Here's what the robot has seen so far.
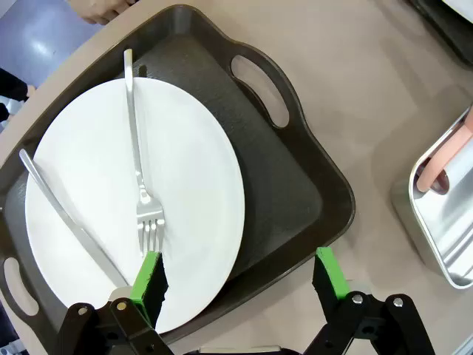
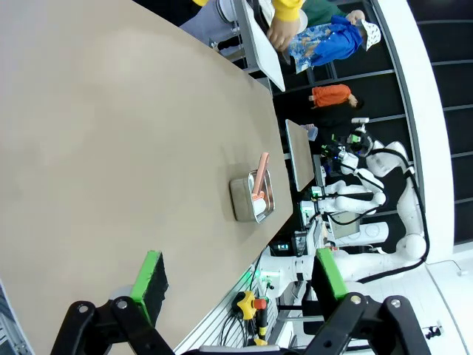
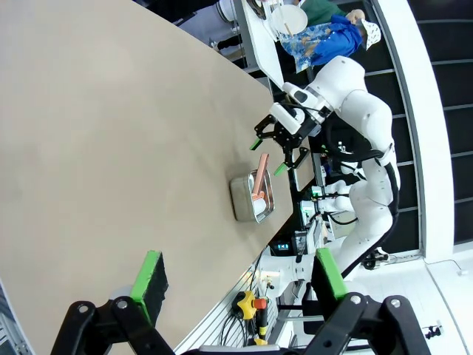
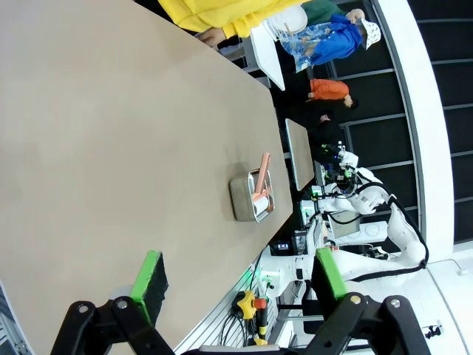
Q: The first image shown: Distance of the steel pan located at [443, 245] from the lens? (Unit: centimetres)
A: about 21.0 cm
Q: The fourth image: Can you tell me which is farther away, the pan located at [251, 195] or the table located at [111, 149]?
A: the pan
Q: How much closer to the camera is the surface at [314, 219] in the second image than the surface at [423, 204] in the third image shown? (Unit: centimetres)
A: 60.8 cm
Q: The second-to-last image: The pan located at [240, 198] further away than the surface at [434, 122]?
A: no
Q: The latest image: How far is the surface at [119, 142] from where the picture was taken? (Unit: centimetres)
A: about 34.1 cm
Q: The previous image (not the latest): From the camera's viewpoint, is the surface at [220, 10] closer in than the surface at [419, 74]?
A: yes
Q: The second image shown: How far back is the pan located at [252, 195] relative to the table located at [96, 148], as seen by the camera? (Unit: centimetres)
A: about 34.4 cm
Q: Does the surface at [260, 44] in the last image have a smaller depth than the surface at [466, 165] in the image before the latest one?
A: yes
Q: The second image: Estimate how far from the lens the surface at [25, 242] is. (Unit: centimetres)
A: about 19.7 cm
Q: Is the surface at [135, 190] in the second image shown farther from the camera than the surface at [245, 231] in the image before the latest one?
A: no
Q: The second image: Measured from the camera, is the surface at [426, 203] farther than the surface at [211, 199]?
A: yes
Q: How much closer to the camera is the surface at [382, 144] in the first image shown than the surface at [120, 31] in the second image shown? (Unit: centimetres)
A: 12.4 cm
